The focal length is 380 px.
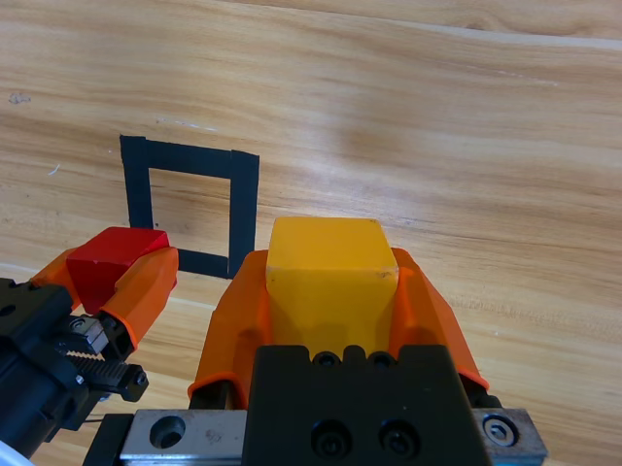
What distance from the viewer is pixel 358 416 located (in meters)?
0.066

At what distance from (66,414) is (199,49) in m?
0.209

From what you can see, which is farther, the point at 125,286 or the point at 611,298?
the point at 611,298

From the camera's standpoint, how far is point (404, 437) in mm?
65

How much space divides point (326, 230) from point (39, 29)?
0.830ft

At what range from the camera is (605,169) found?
0.222m

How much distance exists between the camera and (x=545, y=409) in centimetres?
30.1

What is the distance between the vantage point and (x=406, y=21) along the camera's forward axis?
208 mm

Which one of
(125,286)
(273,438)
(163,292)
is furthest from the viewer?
(163,292)

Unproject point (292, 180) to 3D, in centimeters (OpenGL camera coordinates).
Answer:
(-1.3, 4.1, -25.8)

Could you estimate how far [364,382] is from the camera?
72 mm

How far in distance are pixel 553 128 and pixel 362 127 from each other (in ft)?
0.361

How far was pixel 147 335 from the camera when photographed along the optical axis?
342 millimetres

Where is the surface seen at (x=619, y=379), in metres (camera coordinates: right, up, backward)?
(0.228, -0.102, -0.278)

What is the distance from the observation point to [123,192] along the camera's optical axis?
0.285 meters

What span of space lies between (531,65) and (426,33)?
60 millimetres

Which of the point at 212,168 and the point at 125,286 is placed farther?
the point at 212,168

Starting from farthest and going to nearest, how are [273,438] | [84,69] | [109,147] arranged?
1. [109,147]
2. [84,69]
3. [273,438]

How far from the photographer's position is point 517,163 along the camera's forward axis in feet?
0.752

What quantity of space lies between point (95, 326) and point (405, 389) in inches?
5.56

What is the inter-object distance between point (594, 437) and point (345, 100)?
328 mm

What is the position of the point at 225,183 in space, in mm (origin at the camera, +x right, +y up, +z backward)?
(-60, 40, -268)
